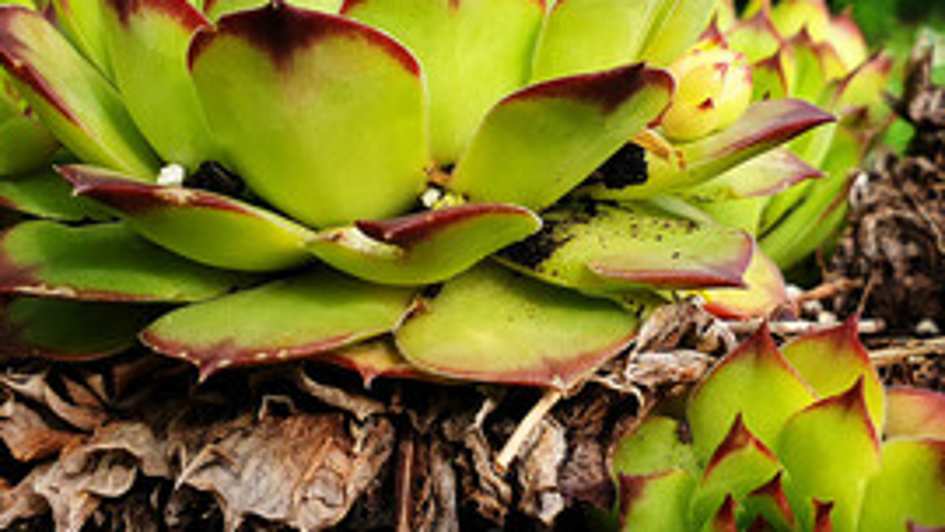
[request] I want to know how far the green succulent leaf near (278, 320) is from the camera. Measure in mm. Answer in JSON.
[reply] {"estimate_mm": 283}
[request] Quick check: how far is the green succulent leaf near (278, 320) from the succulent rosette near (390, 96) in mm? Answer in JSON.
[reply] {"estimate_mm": 35}
